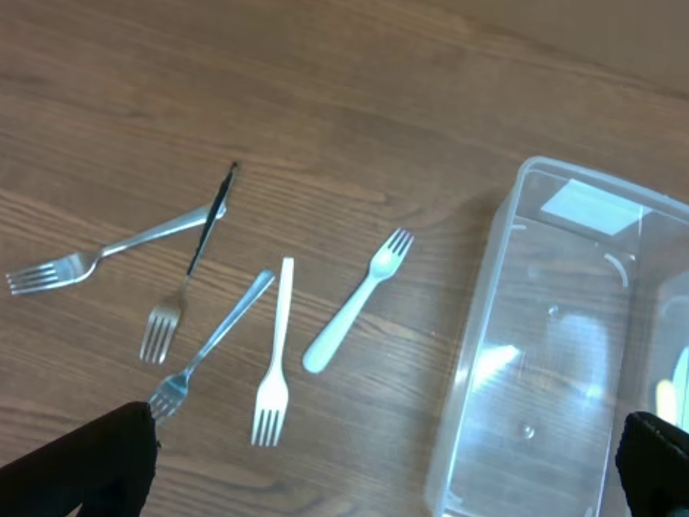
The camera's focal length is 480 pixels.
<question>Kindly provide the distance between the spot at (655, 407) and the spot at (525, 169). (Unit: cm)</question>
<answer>26.7 cm</answer>
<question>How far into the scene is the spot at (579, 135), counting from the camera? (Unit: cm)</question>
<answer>51.7 cm</answer>
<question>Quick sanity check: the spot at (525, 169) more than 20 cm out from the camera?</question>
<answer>Yes</answer>
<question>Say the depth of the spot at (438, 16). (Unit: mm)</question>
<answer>553 mm</answer>
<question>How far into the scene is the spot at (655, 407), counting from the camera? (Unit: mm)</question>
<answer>430 mm</answer>
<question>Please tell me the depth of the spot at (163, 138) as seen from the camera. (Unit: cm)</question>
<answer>49.6 cm</answer>
